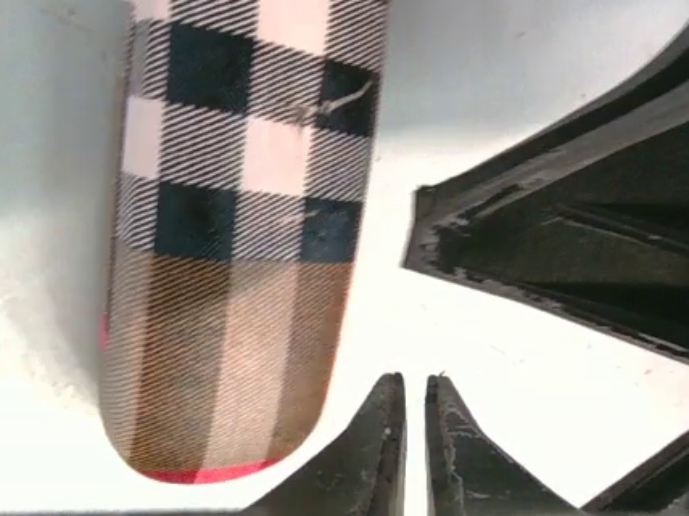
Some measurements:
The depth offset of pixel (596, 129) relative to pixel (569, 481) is -6.5 inches.
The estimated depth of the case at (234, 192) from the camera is 6.4 inches.
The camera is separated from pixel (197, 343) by 6.7 inches.
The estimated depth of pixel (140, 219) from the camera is 6.4 inches.
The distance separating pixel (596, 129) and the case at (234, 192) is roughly 3.3 inches.
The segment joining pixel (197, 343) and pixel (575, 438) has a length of 8.4 inches.
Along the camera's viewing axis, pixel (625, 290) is 6.2 inches out.
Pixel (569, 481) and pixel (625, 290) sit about 7.7 inches from each other.
